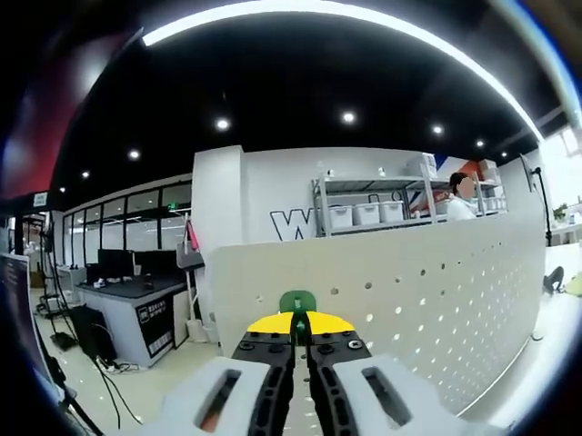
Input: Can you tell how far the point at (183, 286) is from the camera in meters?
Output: 1.93 m
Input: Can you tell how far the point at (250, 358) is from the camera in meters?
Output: 0.06 m
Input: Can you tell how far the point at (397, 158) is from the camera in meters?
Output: 2.84 m
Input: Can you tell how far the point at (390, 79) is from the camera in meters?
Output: 1.74 m
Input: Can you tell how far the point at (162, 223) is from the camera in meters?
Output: 2.92 m
